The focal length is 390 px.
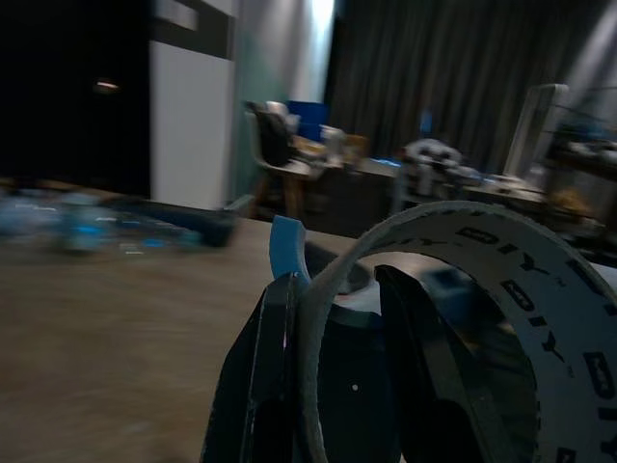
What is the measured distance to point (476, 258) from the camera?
0.106 metres

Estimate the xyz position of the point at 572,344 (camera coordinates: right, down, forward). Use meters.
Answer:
(0.060, 0.027, 0.088)

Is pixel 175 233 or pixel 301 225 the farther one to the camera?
pixel 175 233

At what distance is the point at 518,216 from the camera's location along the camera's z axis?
0.284 feet

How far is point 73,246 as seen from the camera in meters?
0.443

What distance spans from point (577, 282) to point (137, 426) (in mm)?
261

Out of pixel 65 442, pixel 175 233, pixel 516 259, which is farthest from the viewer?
pixel 175 233

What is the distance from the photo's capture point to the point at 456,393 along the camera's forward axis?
0.061 metres

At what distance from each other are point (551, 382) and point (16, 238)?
1.817 feet

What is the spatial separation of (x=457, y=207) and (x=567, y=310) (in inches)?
1.42

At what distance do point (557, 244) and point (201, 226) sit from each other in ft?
1.572

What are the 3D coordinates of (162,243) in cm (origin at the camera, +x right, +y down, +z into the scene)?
(-18.8, 2.1, 50.5)

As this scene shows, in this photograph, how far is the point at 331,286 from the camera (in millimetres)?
78

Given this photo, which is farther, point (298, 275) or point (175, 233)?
point (175, 233)

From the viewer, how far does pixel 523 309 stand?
10.2 centimetres

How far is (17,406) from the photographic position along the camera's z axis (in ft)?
0.823

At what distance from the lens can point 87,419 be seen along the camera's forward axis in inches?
9.80

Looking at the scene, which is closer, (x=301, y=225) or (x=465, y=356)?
(x=465, y=356)

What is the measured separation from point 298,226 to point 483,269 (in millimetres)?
55

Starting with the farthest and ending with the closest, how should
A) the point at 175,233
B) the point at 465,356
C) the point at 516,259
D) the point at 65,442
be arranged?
1. the point at 175,233
2. the point at 65,442
3. the point at 516,259
4. the point at 465,356

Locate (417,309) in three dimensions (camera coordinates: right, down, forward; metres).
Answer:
(0.021, 0.016, 0.077)

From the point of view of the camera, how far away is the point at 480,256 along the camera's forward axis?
104mm

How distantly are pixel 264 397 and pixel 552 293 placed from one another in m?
0.073
